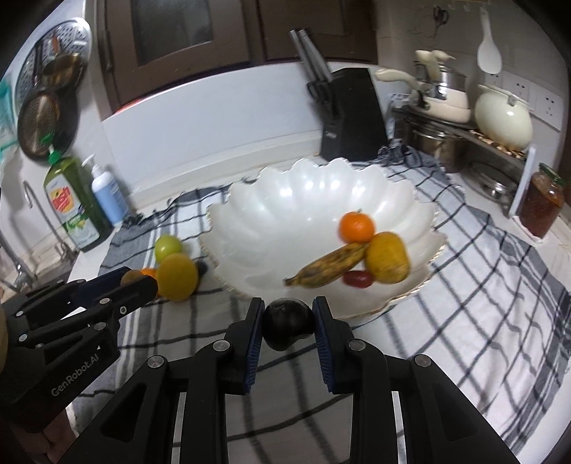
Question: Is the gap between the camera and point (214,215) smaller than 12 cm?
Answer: No

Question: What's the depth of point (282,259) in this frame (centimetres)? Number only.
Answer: 28.3

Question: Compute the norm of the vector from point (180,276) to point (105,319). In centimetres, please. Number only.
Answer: 15.5

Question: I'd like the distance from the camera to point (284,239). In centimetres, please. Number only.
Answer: 31.2

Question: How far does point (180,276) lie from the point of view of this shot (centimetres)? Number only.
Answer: 23.3

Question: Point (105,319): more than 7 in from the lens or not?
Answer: No

